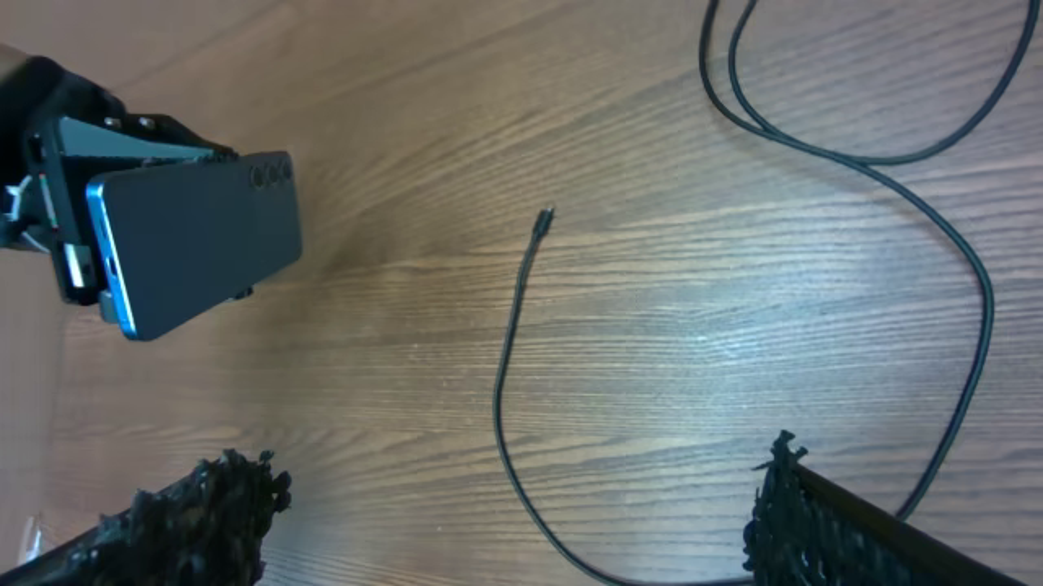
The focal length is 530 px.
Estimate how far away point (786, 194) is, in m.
0.366
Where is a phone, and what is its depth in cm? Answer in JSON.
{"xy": [198, 220], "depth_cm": 27.3}
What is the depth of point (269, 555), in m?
0.550
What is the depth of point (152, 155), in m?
0.289
